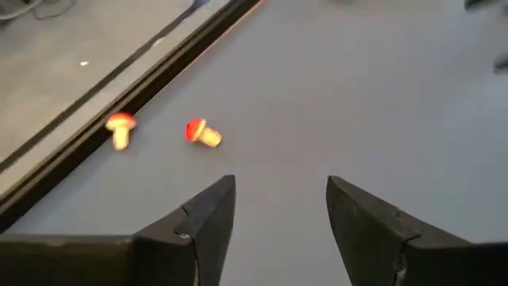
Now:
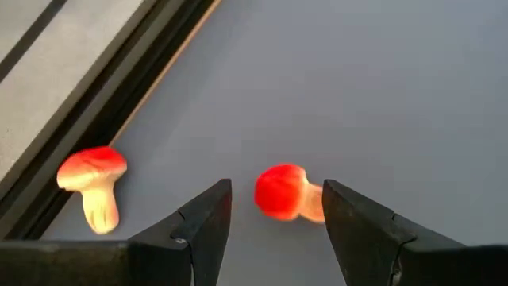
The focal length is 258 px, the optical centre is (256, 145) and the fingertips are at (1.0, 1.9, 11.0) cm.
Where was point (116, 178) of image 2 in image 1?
[131, 125]
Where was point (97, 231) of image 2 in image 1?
[117, 147]
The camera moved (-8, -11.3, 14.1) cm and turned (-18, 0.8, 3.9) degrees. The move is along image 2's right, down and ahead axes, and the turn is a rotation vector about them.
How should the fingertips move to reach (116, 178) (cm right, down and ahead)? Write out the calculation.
In image 1: (131, 125)
Lens distortion: small
With the camera's turn undone = (131, 125) rotated by (18, -0.8, -3.9) degrees = (113, 48)
Parallax in y = 48 - 178 = -130 px
Pixels from centre = 48 - 145 = -97 px
Depth = (focal length · move down - pixels from centre · move ahead) / parallax = (258 · (-11.3) - (-97) · 14.1) / (-130) = (-2915.4 - (-1367.7)) / (-130) = -1547.7 / (-130) = 11.9 cm
Right of the camera = (x - centre x) · depth / focal length = (116 - 256) · 11.9 / 258 = -6.5 cm
Down from the camera = (y - centre y) · depth / focal length = (178 - 145) · 11.9 / 258 = 1.5 cm
From the fingertips = (right, down, depth) - fingertips = (-6.5, 1.5, 11.9) - (1.0, 1.9, 11.0) = (-7.5, -0.4, 0.9) cm
Between the fingers? no
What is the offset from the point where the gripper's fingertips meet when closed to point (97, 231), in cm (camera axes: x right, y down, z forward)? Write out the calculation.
In image 1: (117, 147)
Lens distortion: small
With the camera's turn undone = (117, 147) rotated by (18, -0.8, -3.9) degrees = (104, 74)
Parallax in y = 74 - 231 = -157 px
Pixels from centre = 74 - 145 = -71 px
Depth = (focal length · move down - pixels from centre · move ahead) / parallax = (258 · (-11.3) - (-71) · 14.1) / (-157) = (-2915.4 - (-1001.1)) / (-157) = -1914.3 / (-157) = 12.2 cm
Right of the camera = (x - centre x) · depth / focal length = (97 - 256) · 12.2 / 258 = -7.5 cm
Down from the camera = (y - centre y) · depth / focal length = (231 - 145) · 12.2 / 258 = 4.1 cm
From the fingertips = (right, down, depth) - fingertips = (-7.5, 4.1, 12.2) - (1.0, 1.9, 11.0) = (-8.5, 2.2, 1.2) cm
Between the fingers? no
